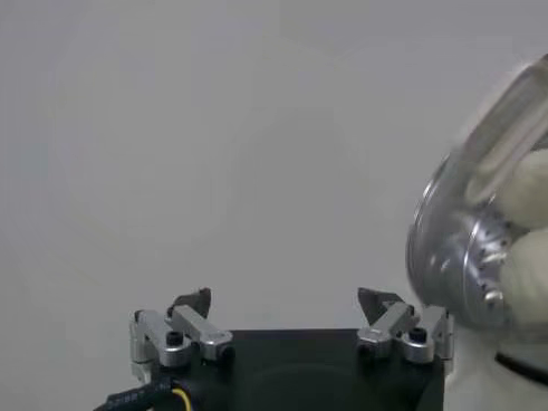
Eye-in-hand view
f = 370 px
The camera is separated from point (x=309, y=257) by 62 centimeters.
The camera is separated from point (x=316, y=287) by 63 centimeters.
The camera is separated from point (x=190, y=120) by 58 centimeters.
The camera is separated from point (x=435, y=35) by 56 centimeters.
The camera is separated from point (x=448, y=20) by 55 centimeters.
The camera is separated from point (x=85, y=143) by 59 centimeters.
